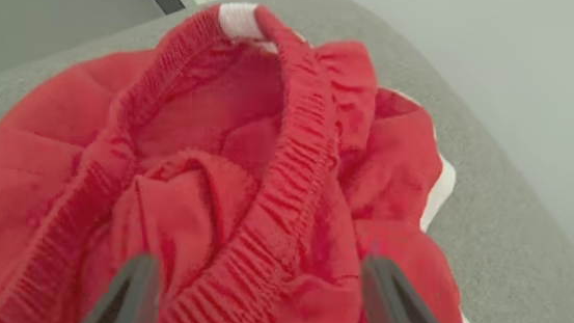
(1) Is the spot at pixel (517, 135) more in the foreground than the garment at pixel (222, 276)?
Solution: no
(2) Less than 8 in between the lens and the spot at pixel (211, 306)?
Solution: yes
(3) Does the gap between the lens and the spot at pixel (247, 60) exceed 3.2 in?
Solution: yes
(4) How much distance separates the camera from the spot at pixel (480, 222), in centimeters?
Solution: about 25.3 cm
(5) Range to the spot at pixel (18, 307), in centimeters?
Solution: about 11.2 cm
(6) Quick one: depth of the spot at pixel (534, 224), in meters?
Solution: about 0.285 m
